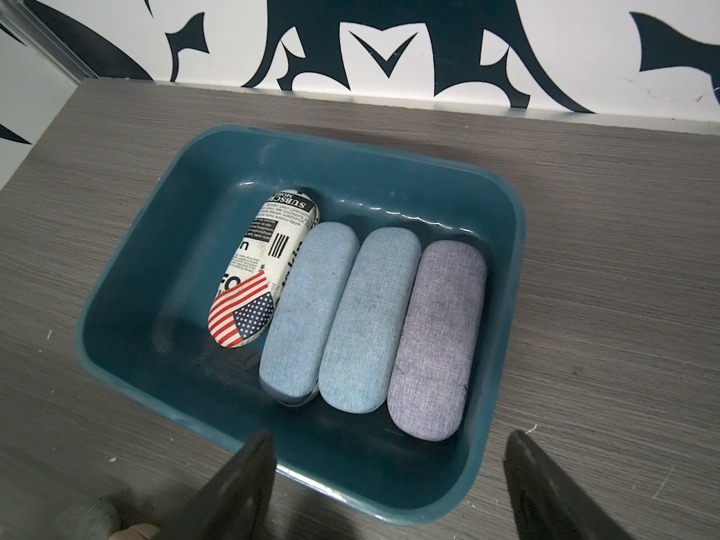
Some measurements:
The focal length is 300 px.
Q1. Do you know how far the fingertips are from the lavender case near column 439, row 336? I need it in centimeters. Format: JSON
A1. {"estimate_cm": 14.6}

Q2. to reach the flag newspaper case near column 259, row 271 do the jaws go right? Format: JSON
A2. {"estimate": false}

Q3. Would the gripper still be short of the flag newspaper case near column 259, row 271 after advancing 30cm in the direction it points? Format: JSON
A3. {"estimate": false}

